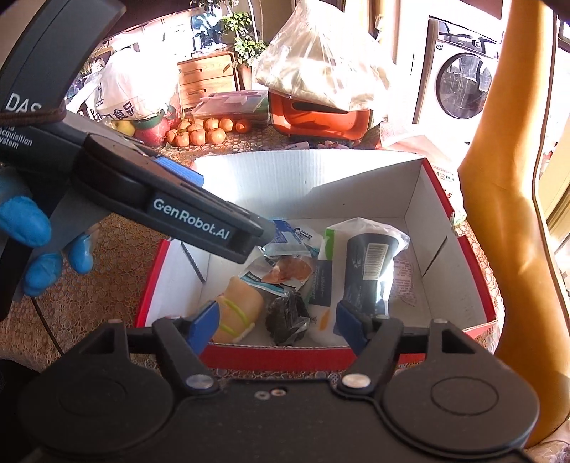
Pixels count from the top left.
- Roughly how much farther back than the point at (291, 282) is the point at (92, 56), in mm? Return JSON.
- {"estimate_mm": 936}
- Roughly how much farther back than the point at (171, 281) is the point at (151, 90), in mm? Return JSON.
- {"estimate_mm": 207}
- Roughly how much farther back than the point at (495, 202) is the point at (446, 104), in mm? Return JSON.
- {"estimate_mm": 849}
